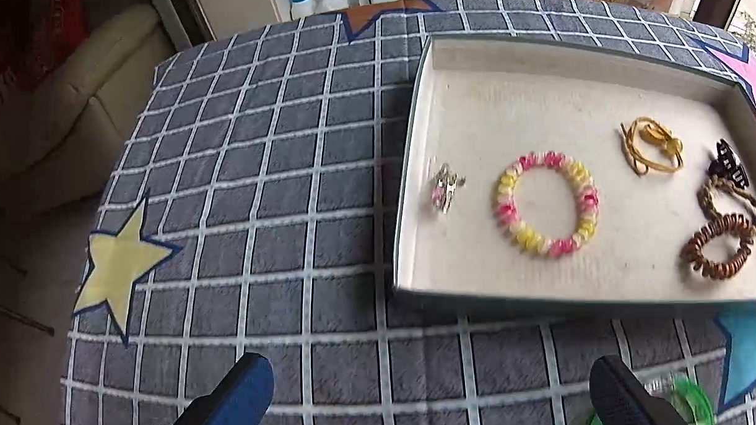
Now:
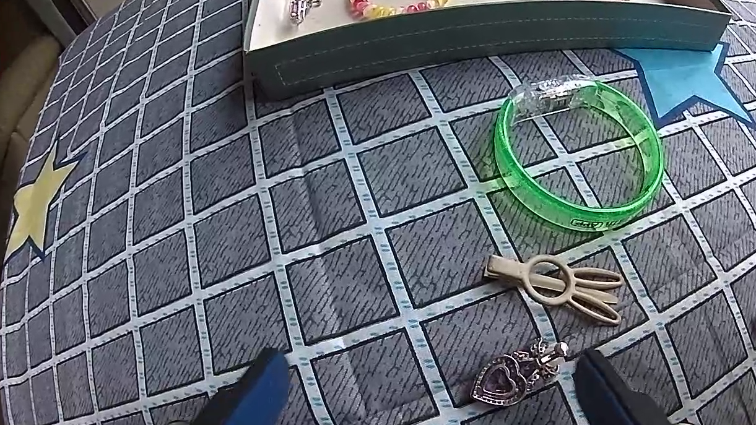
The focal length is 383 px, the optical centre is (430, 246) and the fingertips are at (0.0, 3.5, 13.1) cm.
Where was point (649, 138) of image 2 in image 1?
out of view
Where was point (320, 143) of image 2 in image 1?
[447, 384]
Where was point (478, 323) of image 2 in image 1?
out of view
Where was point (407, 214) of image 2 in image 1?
out of view
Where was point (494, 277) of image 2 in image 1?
out of view
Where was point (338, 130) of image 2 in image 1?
[466, 376]
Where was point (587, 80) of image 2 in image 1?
[682, 371]
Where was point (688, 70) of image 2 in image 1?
out of view
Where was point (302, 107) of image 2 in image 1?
[435, 335]
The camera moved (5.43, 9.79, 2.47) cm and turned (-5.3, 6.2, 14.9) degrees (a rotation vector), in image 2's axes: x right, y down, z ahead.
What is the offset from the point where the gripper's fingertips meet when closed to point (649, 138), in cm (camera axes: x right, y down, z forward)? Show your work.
Match in image 1: out of view, so can't triangulate
Estimated depth ≈ 14.7 cm
Right of the camera ≈ 9.8 cm
Down from the camera ≈ -4.9 cm
Offset = (right, down, depth) - fingertips = (9.8, -4.9, 14.7) - (0.0, 3.5, 13.1) = (9.8, -8.4, 1.6) cm
Between the fingers? no
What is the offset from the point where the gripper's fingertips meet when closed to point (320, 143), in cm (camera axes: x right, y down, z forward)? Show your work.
Match in image 1: (447, 384)
Lens distortion: small
Without the rotation = (447, 384) rotated by (5.3, -6.2, -14.9) degrees = (435, 342)
Shift in y = 342 - 143 = 199 px
Pixels from centre = 342 - 246 = 96 px
Depth = (focal length * move down - pixels from centre * move ahead) / shift = (383 * 9.79 - 96 * 2.47) / 199 = (3749.57 - 237.12) / 199 = 3512.45 / 199 = 17.7 cm
Right of the camera ≈ -5.4 cm
Down from the camera ≈ -5.0 cm
Offset = (right, down, depth) - fingertips = (-5.4, -5.0, 17.7) - (0.0, 3.5, 13.1) = (-5.4, -8.5, 4.6) cm
Between the fingers? no
